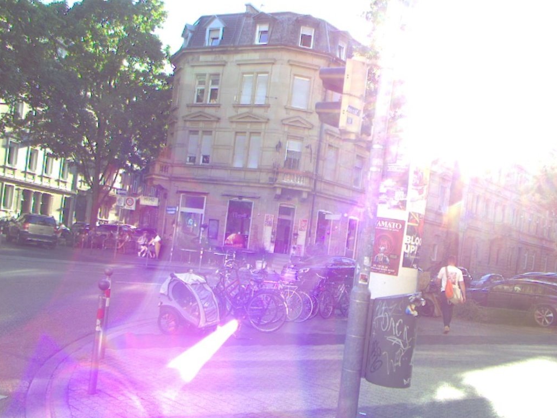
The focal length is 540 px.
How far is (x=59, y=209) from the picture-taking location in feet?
171

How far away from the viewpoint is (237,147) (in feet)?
108

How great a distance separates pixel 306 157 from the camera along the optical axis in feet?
104

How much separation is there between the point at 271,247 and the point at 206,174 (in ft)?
20.2

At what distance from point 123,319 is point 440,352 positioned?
5580 mm

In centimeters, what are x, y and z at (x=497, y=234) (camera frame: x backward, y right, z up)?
(-4886, 2026, -225)

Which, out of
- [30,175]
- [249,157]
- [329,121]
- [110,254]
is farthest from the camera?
[30,175]

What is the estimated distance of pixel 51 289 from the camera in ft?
40.7

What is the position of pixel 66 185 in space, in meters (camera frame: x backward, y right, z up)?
(-52.93, -20.20, 2.06)

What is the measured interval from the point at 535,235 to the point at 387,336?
6119 centimetres

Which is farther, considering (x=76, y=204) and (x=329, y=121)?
(x=76, y=204)

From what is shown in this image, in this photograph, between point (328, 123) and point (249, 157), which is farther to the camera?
point (249, 157)

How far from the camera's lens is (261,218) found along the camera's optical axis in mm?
31388

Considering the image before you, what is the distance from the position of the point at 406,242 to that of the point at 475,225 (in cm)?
3795

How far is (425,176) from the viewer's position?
12132 millimetres

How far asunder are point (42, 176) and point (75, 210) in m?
6.25

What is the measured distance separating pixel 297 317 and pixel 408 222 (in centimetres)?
322

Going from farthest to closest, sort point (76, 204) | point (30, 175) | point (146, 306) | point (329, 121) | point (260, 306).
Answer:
1. point (76, 204)
2. point (30, 175)
3. point (146, 306)
4. point (260, 306)
5. point (329, 121)

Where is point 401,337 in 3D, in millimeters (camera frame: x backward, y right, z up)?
(-3875, 910, -912)

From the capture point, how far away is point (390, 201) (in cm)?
1192

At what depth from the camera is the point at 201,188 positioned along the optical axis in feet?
110

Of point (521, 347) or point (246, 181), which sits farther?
point (246, 181)

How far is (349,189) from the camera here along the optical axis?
34.2 meters
